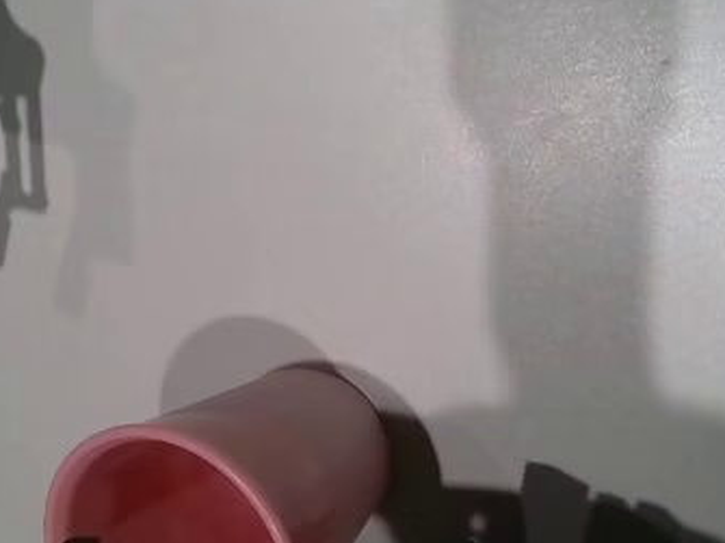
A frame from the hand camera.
(1) what's the real distance the spot at 288,14 to the spot at 498,228
Give it in cm. Tell me briefly.
Solution: About 8.2cm apart.
(2) is the spot at 72,115 more distant from the lens than the cup at 213,522
Solution: Yep
(3) Can you estimate how far the spot at 641,470 is from the cup at 213,522? Give it in cm. Tell me briefly.
Solution: About 11.3cm, straight-line.
(4) distance from camera to the spot at 438,427? Give it in cm. Tell me briefly.
Solution: Looks like 23.9cm.
(5) distance from camera to the spot at 498,228? Give it in cm. Tell me briefly.
Solution: Roughly 22.6cm from the viewpoint.
(6) Determine the distance from the spot at 438,427 to the spot at 691,366. Give it in cm. Tell me briefly.
Solution: 6.5cm or so.
(7) Please tell me the depth of the spot at 691,366 as seen from the camera. Give it in cm. Tell me briefly.
Solution: The spot at 691,366 sits about 21.4cm away.
